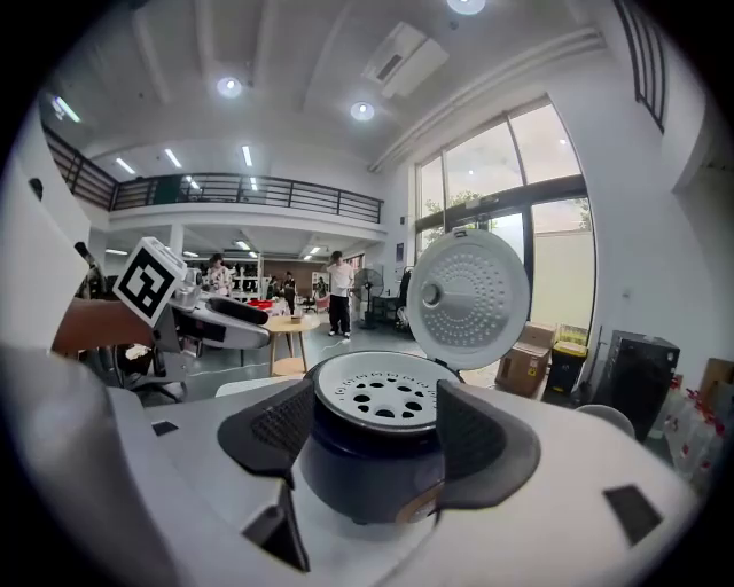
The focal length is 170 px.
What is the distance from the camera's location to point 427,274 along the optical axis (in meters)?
0.38

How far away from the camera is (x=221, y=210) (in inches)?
137.75

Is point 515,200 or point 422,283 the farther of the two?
point 515,200

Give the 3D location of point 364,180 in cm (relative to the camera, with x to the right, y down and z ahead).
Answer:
(-16.6, -441.0, 570.5)

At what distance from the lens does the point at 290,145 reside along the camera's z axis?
442.9 cm

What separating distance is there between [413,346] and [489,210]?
322.6cm

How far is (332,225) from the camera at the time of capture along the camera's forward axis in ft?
16.48

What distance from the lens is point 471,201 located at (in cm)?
321.1

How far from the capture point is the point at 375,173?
5.88 m

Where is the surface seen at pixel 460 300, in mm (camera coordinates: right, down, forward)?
(175, 2, 311)

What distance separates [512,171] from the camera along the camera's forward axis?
2369 millimetres

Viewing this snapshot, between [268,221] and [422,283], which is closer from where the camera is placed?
[422,283]

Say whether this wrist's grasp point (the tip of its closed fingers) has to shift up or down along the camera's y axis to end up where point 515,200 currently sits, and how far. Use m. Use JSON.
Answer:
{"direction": "up", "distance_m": 1.911}

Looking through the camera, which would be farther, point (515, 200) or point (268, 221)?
point (268, 221)

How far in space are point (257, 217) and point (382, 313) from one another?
466.4 cm

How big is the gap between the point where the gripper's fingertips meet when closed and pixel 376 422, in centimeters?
11.4

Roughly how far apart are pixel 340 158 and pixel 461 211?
15.359ft

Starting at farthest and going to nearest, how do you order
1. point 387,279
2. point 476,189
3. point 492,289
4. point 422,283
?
point 387,279 > point 476,189 > point 422,283 > point 492,289

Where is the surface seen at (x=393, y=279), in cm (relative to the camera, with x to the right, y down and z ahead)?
(79.7, -64.9, 542.4)

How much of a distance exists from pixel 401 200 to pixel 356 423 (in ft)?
19.52

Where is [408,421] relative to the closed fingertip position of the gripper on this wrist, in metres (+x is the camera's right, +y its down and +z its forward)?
(0.055, 0.092, 0.074)

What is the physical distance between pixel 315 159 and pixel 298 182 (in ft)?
3.95

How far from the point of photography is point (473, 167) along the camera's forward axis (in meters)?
3.14

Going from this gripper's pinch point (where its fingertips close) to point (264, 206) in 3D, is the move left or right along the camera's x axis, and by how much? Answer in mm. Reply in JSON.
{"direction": "left", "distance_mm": 2825}

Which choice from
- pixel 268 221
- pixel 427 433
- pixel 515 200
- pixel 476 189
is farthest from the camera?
pixel 268 221

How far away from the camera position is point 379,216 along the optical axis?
6047 millimetres

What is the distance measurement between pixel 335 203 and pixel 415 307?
19.512ft
